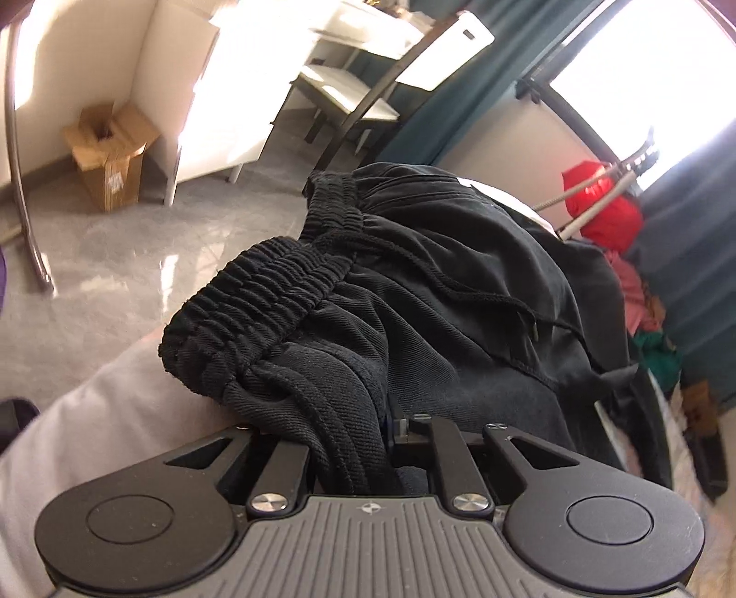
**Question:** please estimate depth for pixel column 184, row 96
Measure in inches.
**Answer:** Its depth is about 26.7 inches.

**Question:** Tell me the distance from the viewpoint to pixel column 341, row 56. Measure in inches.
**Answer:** Its depth is about 56.6 inches.

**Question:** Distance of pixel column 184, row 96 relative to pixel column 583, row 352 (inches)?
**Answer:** The distance is about 40.7 inches.

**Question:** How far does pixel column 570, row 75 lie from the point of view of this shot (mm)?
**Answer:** 1199 millimeters.

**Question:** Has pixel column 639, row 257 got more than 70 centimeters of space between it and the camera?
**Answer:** Yes

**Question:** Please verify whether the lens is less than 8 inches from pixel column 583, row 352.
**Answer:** No

